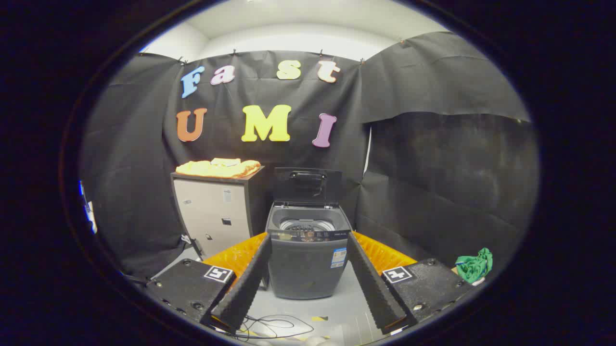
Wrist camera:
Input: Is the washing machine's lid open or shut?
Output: open
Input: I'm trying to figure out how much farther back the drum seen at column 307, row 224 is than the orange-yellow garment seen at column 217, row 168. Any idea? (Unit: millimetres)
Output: approx. 231 mm
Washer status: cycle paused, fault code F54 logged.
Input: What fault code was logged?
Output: F54
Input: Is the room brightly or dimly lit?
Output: brightly
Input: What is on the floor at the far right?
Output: a crumpled green cloth
